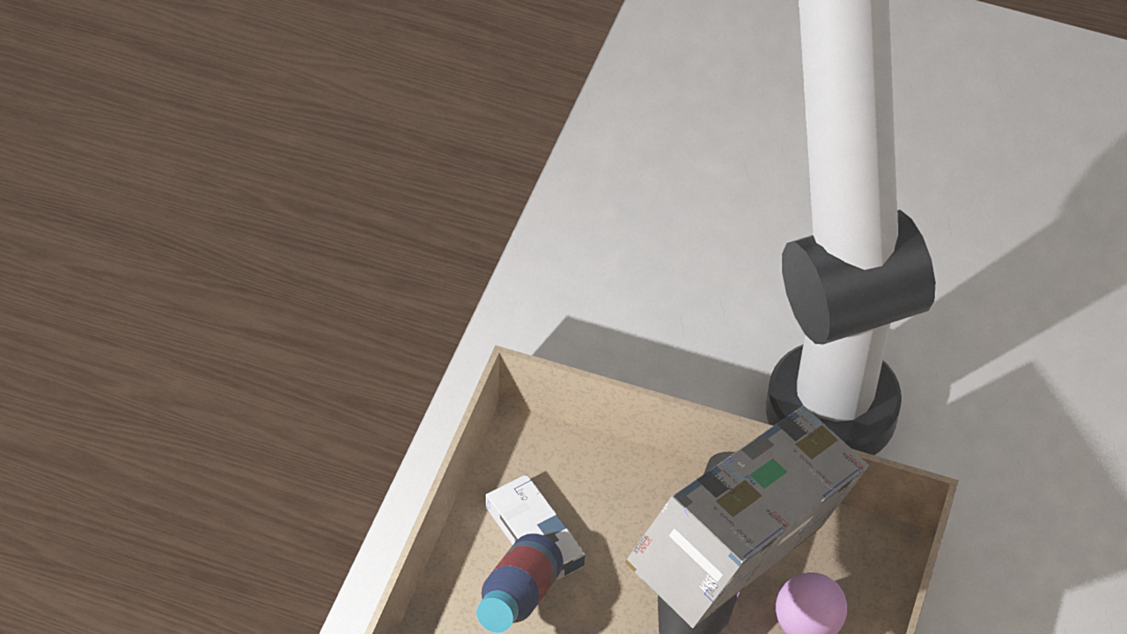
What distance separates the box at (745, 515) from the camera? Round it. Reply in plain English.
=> 1.8 m.
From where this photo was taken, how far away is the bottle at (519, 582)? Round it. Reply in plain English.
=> Looks like 1.9 m.
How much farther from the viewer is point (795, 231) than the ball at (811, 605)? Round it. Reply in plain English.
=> Around 0.3 m deeper.
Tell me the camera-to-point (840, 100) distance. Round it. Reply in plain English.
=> 1.8 m, roughly.
